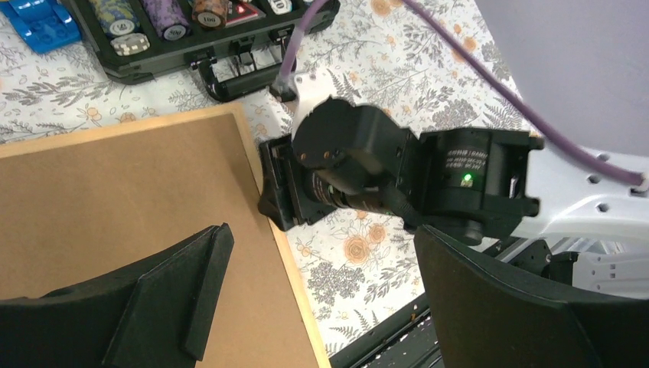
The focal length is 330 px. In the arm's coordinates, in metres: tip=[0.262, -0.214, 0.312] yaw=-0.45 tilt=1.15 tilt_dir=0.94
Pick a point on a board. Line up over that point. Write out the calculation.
Board: pixel (113, 189)
Going straight down, the gripper lands at: (239, 254)
Gap right in the picture ≈ -0.148 m
Gap up in the picture ≈ 0.073 m
Picture right, in the arm's axes = (cos(yaw), sin(yaw)) = (cos(-0.45), sin(-0.45)) = (0.900, -0.435)
Picture up, in the arm's axes = (-sin(yaw), cos(yaw)) = (0.435, 0.900)
Move = gap right × picture right + gap up × picture up = -0.148 × (0.900, -0.435) + 0.073 × (0.435, 0.900) = (-0.101, 0.130) m
Target = tip + move = (0.262, -0.214) + (-0.101, 0.130) = (0.161, -0.084) m
Length of the move = √((-0.101)² + 0.130²) = 0.165 m
Lined up before the move (within 0.02 m)? 0.165 ≥ 0.02, so no
